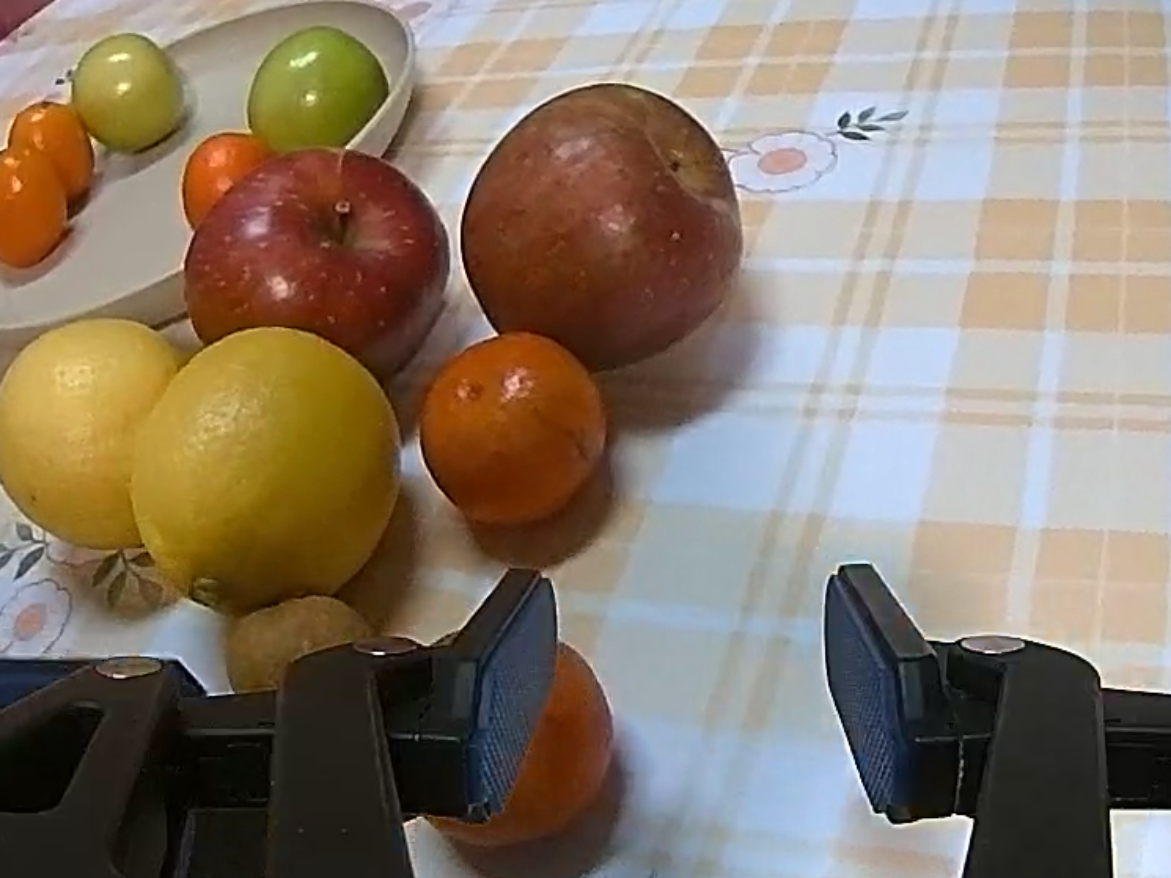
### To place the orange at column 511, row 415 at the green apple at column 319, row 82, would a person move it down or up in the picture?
up

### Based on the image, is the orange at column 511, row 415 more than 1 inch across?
Yep.

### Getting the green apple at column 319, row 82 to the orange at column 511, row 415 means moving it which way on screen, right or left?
right

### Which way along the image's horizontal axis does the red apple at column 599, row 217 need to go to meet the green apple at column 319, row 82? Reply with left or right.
left

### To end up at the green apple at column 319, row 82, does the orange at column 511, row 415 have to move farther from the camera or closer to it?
farther

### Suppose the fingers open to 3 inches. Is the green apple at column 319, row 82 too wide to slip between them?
Nope.

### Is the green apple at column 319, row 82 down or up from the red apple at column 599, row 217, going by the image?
up

